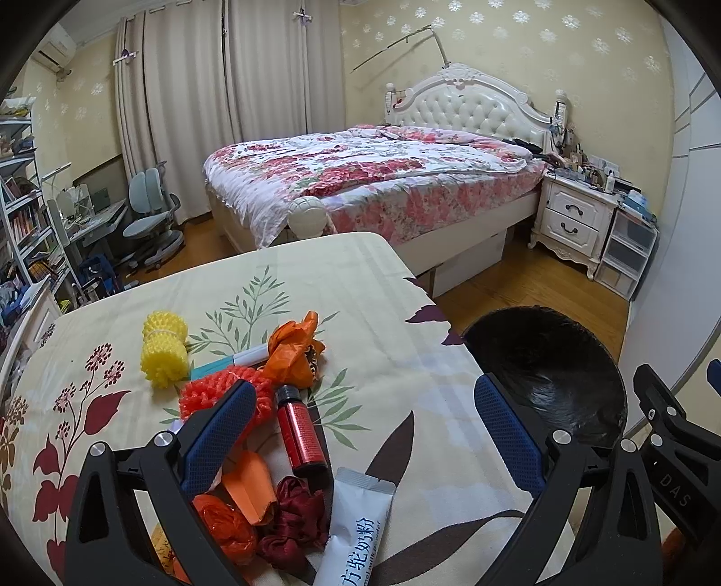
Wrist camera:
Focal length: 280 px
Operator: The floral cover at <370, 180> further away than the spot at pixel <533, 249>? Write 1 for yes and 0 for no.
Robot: 0
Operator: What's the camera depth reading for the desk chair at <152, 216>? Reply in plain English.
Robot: 176.3 centimeters or so.
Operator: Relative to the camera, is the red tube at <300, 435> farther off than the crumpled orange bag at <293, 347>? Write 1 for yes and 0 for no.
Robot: 0
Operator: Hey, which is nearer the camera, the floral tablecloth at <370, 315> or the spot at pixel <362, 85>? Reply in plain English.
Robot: The floral tablecloth at <370, 315>, I think.
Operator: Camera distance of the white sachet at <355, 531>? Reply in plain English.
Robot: Roughly 11.3 centimeters from the viewpoint.
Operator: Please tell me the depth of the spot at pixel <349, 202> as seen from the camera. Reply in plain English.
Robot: About 67.8 centimeters from the camera.
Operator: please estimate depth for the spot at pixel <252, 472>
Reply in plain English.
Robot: 14.0 centimeters or so.
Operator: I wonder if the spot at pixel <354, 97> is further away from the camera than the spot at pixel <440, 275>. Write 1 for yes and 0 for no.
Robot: 1
